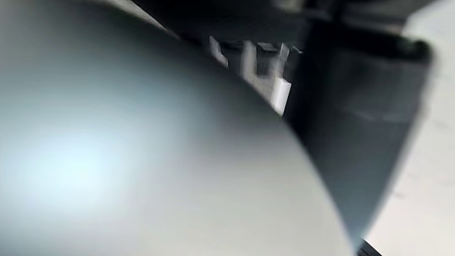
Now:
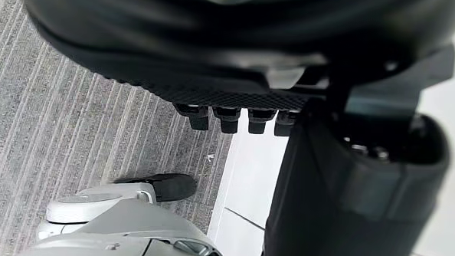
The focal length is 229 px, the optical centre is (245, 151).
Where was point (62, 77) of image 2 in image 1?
out of view
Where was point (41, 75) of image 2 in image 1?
out of view
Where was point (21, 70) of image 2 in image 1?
out of view
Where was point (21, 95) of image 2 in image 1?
out of view
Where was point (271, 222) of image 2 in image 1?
on the gripper
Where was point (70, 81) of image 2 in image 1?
out of view
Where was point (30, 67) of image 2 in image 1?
out of view
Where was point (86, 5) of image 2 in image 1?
out of view
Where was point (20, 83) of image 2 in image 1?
out of view
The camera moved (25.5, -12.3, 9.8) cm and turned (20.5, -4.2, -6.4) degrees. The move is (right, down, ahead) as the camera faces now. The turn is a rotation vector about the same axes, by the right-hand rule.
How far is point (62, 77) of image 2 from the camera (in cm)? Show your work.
In image 1: out of view, so can't triangulate
Depth by eye: about 53.4 cm
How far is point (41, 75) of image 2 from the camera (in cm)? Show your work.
In image 1: out of view, so can't triangulate
Depth by eye: about 52.2 cm
